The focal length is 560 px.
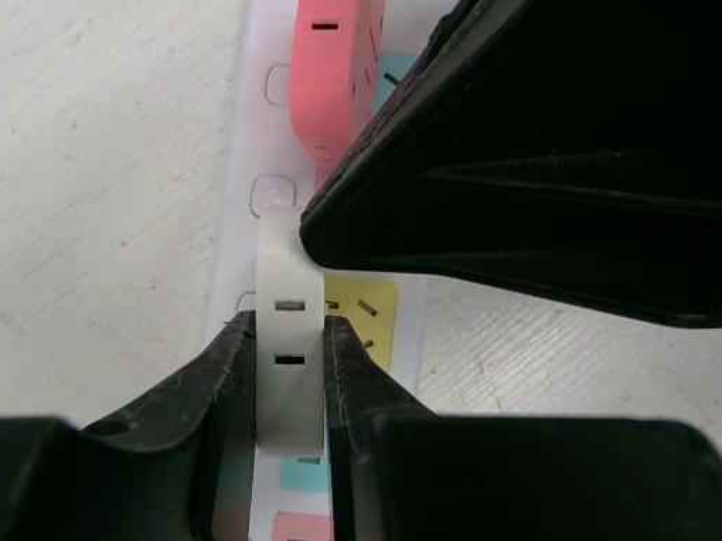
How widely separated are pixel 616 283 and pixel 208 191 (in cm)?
16.7

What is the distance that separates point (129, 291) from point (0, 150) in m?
0.080

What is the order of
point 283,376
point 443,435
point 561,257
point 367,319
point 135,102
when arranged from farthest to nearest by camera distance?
1. point 135,102
2. point 367,319
3. point 283,376
4. point 561,257
5. point 443,435

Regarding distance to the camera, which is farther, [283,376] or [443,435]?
[283,376]

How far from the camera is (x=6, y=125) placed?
0.716 feet

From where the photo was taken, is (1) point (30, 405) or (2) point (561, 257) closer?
(2) point (561, 257)

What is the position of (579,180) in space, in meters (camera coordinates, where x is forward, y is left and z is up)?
(0.092, -0.035, 0.014)

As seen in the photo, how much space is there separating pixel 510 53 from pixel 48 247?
20.4 cm

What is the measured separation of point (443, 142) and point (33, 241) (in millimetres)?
192

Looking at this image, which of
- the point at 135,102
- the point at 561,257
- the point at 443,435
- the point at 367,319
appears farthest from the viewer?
the point at 135,102

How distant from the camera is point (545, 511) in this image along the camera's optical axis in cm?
3.2

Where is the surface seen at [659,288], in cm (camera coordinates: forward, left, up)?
(9.9, -5.1, -0.3)

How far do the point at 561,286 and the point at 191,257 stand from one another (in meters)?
0.158

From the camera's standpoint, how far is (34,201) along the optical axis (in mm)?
218

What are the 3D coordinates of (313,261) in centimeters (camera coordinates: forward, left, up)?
(12.7, 1.1, 0.2)

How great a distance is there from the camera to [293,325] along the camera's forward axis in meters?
0.130

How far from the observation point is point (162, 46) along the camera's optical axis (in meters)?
0.227

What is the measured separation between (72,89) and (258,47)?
0.262 ft

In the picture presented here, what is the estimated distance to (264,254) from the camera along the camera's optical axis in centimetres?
13.2

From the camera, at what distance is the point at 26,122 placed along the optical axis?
0.719 feet

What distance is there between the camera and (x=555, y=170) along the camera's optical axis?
0.307ft

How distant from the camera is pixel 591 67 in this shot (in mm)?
80

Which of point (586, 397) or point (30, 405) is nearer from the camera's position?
point (30, 405)
